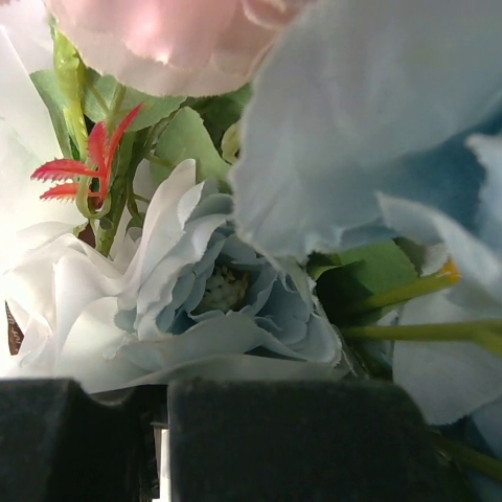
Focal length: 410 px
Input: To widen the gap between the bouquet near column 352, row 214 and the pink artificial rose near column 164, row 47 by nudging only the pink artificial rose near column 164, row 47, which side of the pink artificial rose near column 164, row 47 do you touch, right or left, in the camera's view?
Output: right
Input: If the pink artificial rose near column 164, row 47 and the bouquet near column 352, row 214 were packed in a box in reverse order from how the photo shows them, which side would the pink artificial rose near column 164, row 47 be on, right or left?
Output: right
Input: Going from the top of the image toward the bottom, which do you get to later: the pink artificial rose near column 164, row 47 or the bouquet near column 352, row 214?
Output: the bouquet
